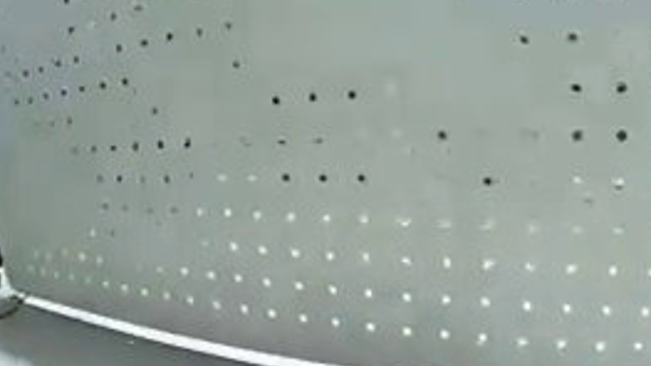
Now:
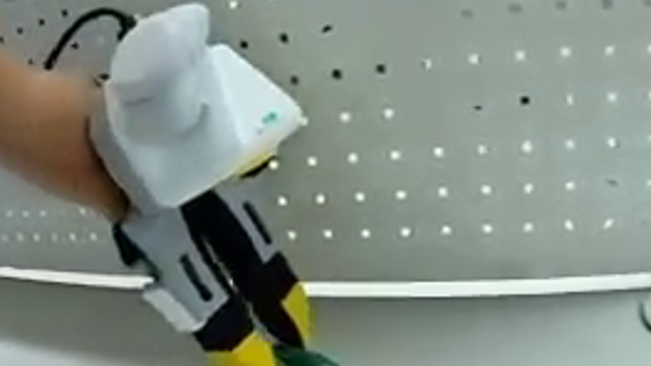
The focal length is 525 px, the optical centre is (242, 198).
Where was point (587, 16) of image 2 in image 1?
out of view
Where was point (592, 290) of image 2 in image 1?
out of view
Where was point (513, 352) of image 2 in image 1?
out of view
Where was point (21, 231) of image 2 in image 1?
[87, 274]
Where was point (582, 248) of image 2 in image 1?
out of view
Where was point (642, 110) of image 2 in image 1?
out of view
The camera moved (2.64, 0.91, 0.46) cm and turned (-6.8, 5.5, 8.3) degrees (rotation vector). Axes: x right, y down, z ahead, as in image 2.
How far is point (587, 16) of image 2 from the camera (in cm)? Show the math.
Same point in image 1: out of view, so can't triangulate
Estimated depth ≈ 21.4 cm
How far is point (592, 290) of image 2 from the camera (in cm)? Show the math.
Same point in image 1: out of view, so can't triangulate
Estimated depth ≈ 27.9 cm
